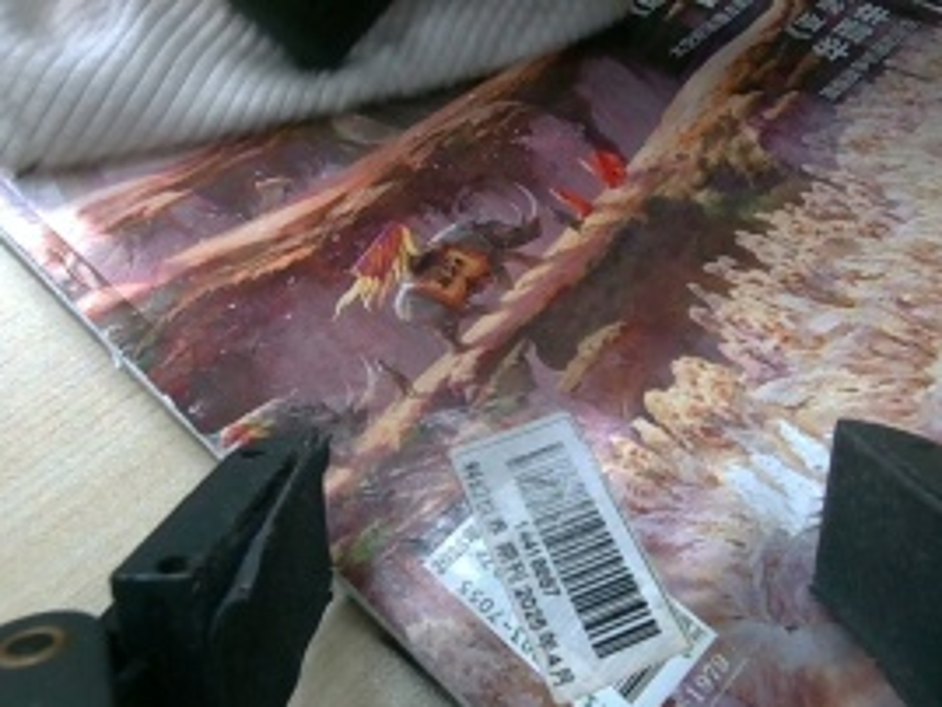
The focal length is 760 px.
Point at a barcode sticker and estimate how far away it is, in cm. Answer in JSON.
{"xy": [572, 572], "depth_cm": 10.4}
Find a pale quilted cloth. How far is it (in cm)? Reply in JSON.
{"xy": [110, 78], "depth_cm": 14.6}
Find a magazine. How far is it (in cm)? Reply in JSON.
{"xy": [789, 215], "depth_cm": 14.0}
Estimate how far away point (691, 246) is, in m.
0.14
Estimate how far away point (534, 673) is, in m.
0.10
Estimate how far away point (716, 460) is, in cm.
11.3
